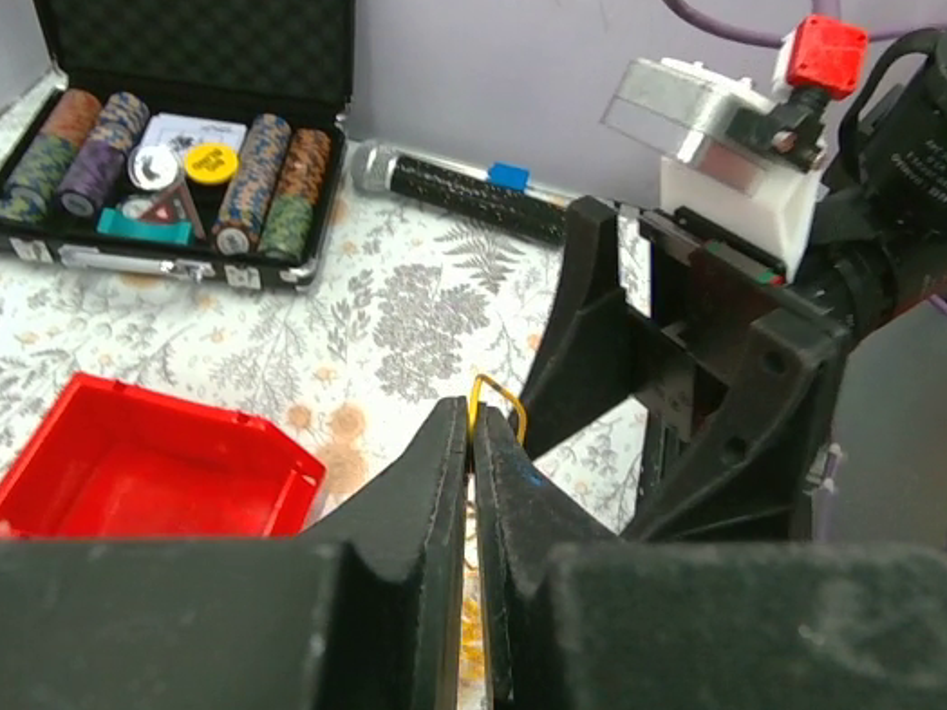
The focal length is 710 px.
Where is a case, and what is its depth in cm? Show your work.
Location: (208, 6)
Edge pixels: (54, 63), (350, 98)
Span in pixels = sqrt((350 - 54)^2 + (98 - 63)^2) = 298 px
Real span ≈ 29.6 cm
Distance from the camera = focal length * real span / span in pixels = 710 * 29.6 / 298 = 70.5 cm
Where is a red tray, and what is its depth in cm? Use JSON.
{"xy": [123, 461], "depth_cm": 52.9}
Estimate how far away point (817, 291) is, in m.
0.247
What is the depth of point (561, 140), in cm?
76.9
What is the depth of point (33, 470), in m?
0.449
